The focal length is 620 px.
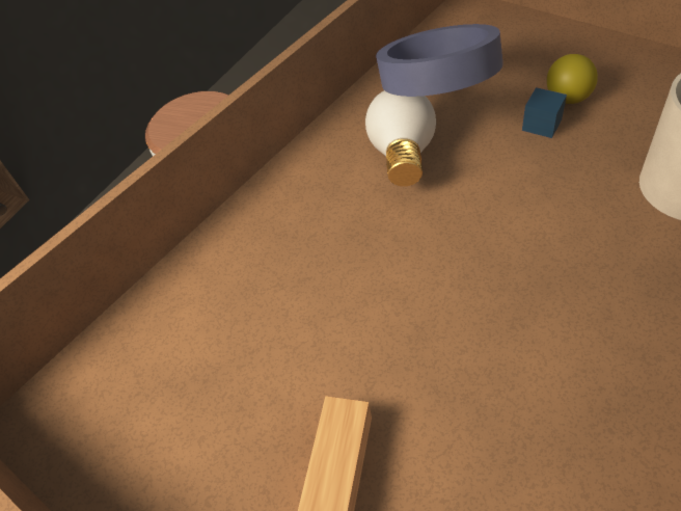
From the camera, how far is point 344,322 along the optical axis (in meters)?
0.412

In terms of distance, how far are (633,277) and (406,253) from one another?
0.497ft

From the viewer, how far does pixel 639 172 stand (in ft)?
1.513

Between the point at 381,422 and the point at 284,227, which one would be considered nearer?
the point at 381,422

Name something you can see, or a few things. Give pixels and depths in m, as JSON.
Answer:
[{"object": "ball", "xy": [572, 77], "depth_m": 0.489}, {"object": "block", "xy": [334, 468], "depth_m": 0.331}, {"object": "bulb", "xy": [401, 133], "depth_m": 0.457}]

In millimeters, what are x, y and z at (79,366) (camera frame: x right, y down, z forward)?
(-172, 73, 416)

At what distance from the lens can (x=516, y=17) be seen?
0.606m

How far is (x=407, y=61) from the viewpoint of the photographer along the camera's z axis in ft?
1.438

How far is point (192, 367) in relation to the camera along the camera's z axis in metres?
0.405

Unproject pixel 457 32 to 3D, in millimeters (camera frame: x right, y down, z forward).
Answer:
(93, -177, 492)

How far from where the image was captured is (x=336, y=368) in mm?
391

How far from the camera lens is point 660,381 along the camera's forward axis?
0.359 meters

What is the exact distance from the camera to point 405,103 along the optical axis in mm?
461

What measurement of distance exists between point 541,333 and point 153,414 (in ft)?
0.807

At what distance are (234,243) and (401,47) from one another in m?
0.204

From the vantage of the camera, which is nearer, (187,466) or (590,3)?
(187,466)

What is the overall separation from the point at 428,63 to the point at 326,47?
0.391ft

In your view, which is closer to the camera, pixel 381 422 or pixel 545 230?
pixel 381 422
